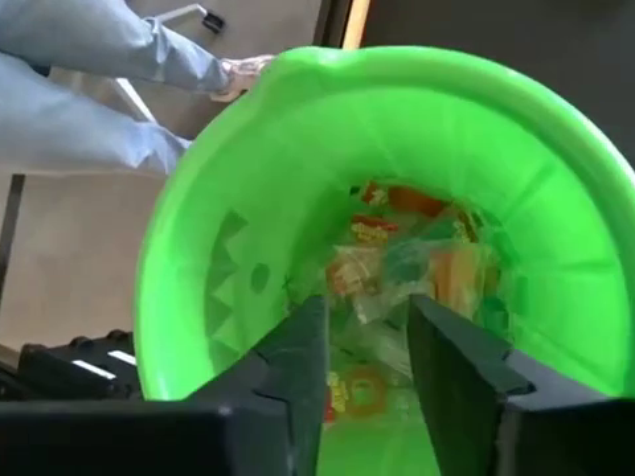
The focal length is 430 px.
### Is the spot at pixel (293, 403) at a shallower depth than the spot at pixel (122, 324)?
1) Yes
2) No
1)

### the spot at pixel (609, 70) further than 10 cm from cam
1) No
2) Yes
2)

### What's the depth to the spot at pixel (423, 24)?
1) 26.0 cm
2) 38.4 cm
1)

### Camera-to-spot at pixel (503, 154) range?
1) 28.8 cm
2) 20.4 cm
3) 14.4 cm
3)

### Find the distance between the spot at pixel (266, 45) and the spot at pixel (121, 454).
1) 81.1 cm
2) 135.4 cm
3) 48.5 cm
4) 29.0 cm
2)

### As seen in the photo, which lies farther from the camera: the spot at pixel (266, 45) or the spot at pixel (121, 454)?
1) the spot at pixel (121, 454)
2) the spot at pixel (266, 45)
2)

